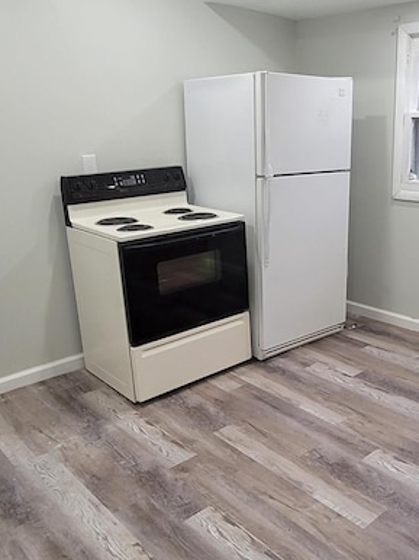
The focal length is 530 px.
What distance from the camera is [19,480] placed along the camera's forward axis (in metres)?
2.38

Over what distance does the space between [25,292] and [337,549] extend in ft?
7.04

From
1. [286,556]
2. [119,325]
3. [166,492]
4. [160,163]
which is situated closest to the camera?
[286,556]

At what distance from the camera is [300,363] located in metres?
3.22

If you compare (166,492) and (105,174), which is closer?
(166,492)

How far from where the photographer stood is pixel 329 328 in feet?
11.8

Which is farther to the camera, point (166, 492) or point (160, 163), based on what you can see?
point (160, 163)

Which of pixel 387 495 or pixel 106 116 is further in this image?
pixel 106 116

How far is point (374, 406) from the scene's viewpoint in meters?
2.66

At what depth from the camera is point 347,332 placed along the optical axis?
11.9 ft

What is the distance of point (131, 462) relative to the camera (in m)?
2.42

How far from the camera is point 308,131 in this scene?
3083 millimetres

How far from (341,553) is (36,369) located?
2081 millimetres

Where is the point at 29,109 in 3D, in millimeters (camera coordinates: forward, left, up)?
(2955, 913, 896)

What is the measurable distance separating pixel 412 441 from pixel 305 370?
884mm

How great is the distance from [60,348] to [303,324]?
1.50m

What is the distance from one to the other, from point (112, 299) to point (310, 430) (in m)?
1.21

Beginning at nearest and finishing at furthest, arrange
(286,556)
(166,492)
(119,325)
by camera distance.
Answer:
1. (286,556)
2. (166,492)
3. (119,325)

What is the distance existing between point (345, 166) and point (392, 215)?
535 millimetres

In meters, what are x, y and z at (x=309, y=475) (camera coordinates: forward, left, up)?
(2.20, -0.44, -0.83)

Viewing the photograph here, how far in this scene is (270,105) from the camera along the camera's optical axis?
9.50 feet

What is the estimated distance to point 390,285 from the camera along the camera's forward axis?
12.0 ft

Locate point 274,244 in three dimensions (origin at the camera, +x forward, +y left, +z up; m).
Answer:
(3.13, -0.41, 0.21)
